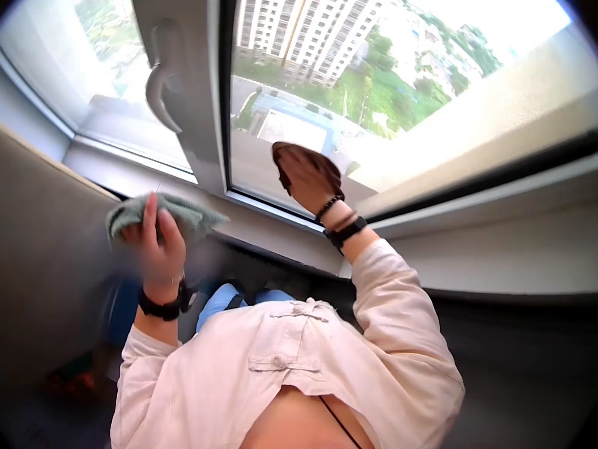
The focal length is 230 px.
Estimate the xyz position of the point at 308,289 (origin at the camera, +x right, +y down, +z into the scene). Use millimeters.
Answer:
(53, 361, 1238)

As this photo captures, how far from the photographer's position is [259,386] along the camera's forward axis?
0.17 m

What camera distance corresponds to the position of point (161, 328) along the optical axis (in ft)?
0.88

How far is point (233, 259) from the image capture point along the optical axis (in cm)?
116.1

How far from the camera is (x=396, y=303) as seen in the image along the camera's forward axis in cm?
28.2

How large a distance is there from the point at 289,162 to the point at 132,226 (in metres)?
0.28

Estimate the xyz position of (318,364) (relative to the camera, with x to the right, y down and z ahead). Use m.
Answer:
(0.022, 0.142, 0.202)

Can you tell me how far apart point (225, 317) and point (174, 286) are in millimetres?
87

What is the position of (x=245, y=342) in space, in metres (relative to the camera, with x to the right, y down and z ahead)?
(-0.057, 0.129, 0.222)

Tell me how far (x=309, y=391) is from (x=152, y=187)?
0.83m

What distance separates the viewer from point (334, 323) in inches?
10.47

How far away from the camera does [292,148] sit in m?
0.37

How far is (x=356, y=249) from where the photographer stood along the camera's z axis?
390 millimetres

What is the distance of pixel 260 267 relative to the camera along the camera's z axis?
1180 mm

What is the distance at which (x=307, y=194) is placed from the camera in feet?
1.36
